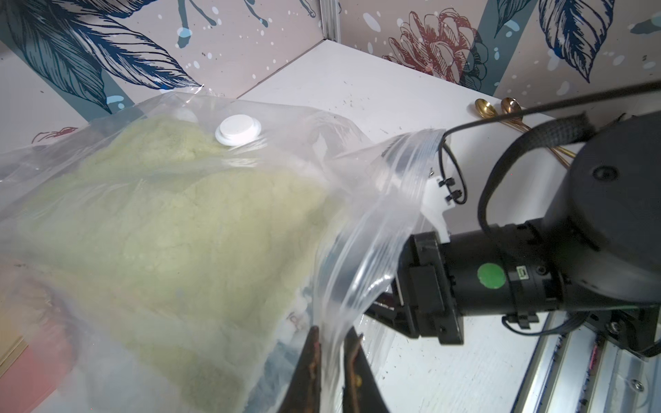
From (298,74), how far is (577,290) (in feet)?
2.189

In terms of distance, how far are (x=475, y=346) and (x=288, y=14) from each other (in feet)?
2.637

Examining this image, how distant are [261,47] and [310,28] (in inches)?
7.30

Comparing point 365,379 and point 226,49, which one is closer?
point 365,379

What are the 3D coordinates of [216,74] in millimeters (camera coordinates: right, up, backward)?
(-279, 296, -573)

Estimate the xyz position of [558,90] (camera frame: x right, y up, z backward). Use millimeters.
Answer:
(477, 217, -480)

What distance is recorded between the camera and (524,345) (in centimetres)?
26.9

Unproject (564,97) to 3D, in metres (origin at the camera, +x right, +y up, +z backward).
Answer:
(0.491, 0.203, -0.481)

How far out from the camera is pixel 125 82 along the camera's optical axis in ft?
1.514

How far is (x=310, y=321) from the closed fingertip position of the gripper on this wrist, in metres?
0.124

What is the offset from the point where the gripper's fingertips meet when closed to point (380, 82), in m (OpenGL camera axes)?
(0.127, 0.327, -0.478)

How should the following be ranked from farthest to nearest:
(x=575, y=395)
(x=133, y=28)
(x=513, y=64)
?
(x=513, y=64), (x=133, y=28), (x=575, y=395)

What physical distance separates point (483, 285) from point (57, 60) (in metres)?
0.658

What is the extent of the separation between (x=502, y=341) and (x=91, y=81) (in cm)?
75.4

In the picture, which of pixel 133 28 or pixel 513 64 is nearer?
pixel 133 28

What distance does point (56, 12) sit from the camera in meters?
0.363

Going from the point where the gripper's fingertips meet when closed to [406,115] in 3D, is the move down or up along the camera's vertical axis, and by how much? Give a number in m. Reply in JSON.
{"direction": "up", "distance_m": 0.225}

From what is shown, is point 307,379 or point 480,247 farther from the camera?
point 480,247

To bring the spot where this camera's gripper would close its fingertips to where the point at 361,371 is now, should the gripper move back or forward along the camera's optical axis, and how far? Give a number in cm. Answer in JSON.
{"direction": "back", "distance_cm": 2.6}

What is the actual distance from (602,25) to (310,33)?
2.146ft

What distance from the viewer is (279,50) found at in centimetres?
66.5

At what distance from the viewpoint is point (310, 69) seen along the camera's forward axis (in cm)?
63.9

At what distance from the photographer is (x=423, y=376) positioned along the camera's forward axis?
0.861 ft

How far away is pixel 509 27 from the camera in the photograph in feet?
1.540

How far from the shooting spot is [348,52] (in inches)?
26.19

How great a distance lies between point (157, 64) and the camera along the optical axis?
1.587ft

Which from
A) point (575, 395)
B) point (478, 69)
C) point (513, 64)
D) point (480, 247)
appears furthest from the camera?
point (478, 69)
